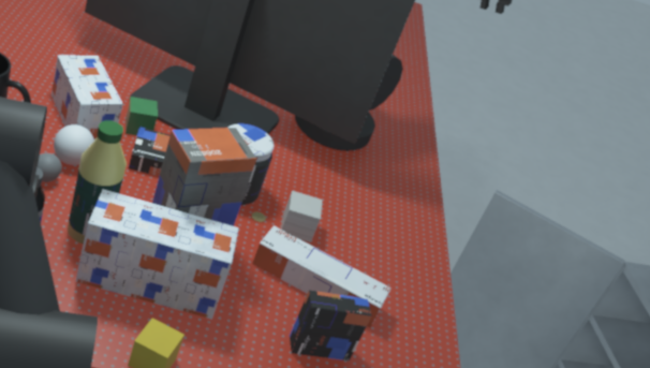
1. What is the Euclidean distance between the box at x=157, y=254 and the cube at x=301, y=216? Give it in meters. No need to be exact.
~0.3 meters
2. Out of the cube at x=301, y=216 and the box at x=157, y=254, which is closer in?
The box
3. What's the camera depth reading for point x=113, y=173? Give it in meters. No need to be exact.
~1.0 meters
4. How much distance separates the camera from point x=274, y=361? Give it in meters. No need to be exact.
~1.0 meters
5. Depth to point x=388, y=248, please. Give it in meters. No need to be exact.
~1.3 meters
